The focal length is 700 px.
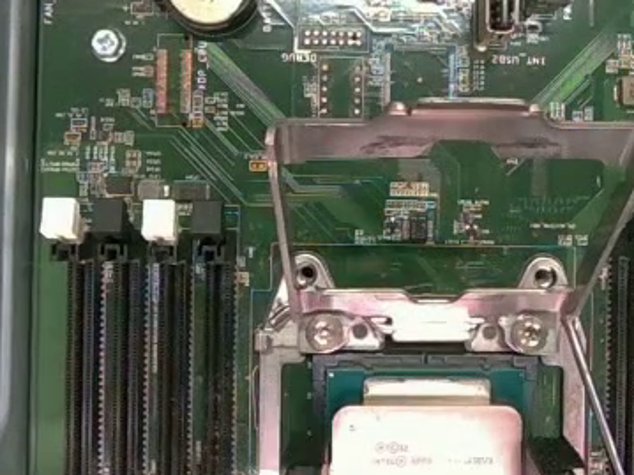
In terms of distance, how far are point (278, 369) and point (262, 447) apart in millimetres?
19

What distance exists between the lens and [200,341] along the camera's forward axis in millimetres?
167

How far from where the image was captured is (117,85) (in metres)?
0.17

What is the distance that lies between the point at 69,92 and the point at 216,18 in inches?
1.54

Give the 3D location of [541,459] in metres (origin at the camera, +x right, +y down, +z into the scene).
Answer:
(0.043, 0.043, 0.132)

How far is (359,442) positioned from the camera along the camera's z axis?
157 millimetres

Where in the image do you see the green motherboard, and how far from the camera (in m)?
[357, 29], 0.164 m

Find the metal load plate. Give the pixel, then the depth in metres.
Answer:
(461,133), 0.163 metres

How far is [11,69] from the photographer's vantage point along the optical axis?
16.2 cm

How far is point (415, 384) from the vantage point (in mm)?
159

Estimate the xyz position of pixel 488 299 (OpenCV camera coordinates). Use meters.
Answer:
(0.040, 0.014, 0.162)

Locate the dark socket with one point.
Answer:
[408, 361]

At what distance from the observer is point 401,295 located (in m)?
0.16

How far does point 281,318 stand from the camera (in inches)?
6.50

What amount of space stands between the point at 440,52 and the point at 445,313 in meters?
0.06

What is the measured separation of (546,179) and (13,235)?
12.4 cm

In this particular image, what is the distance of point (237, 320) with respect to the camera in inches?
6.59
